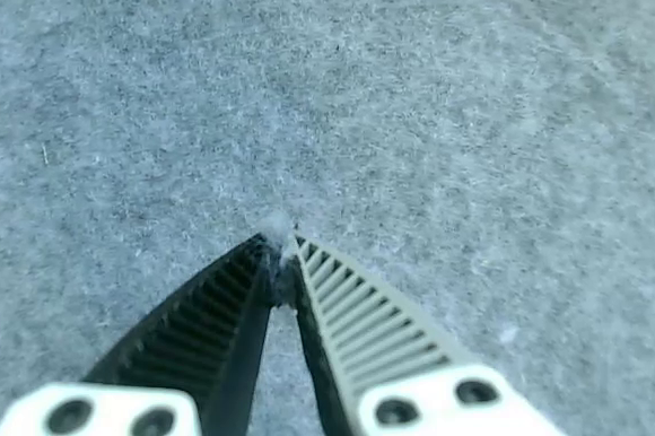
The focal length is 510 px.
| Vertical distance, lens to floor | 0.172 m |
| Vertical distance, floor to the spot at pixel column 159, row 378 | 0.088 m |
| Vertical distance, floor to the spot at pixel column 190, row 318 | 0.073 m |
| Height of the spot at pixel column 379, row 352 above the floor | 0.082 m |
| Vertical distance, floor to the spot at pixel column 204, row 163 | 0.000 m |
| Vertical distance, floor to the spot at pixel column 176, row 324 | 0.075 m |
